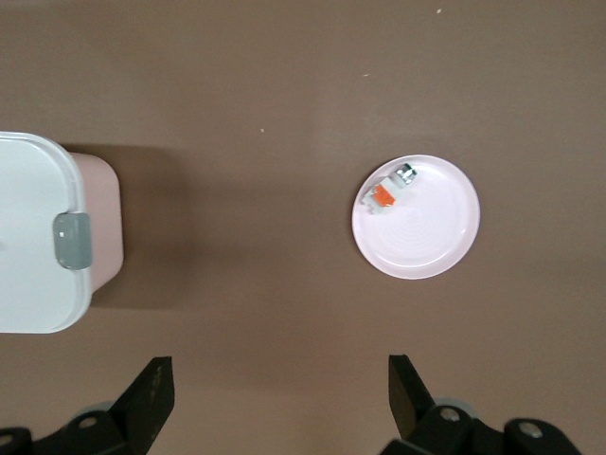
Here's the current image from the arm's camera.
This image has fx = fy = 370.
1. Tell me the distance from the camera to the pink plate located at (417, 216). Use centimetres.
55.2
2. Tell me how far it is between the pink plate located at (417, 216) and the point at (267, 172). Use centimetres.
23.4
3. Could you estimate how far the point at (226, 147) is from the camera (centimetres)?
54.5
